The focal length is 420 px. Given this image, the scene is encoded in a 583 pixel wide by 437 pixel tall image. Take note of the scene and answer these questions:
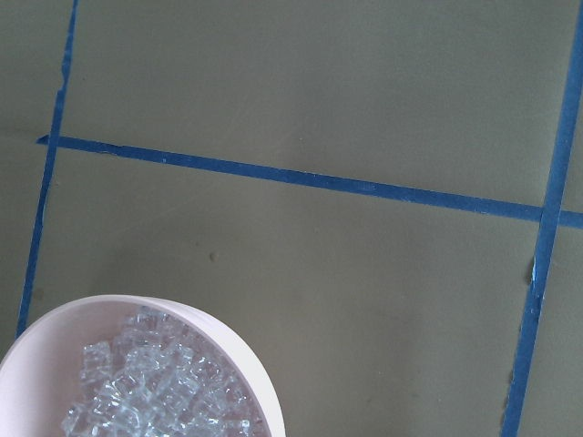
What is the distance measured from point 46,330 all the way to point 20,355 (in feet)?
0.082

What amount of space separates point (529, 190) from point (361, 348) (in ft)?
0.528

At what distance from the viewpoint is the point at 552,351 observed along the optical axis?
0.279m

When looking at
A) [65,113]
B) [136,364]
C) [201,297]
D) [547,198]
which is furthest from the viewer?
[65,113]

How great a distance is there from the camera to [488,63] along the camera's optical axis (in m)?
0.292

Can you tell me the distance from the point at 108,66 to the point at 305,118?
0.185m

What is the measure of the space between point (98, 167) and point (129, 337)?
0.500 feet

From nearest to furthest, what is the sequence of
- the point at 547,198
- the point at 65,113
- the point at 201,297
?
the point at 547,198 → the point at 201,297 → the point at 65,113

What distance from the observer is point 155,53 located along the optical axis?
1.166 feet

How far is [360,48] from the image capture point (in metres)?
0.314

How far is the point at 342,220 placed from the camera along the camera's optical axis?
12.38 inches

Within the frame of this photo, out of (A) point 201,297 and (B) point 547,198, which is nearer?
(B) point 547,198

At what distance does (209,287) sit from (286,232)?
7.8 cm

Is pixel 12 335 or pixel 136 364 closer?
pixel 136 364

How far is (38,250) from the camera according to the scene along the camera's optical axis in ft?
1.248

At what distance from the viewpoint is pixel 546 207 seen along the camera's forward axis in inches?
11.09

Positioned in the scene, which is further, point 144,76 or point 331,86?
point 144,76

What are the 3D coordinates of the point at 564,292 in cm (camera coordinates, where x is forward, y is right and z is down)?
(27.8, 18.1, 5.0)

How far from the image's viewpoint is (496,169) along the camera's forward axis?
0.950 feet

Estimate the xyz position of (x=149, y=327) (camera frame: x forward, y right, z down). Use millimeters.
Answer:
(302, -102, 79)

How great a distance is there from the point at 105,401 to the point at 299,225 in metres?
0.193

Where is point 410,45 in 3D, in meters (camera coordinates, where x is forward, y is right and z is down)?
(0.305, 0.086, -0.124)

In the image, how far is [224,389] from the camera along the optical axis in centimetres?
28.5
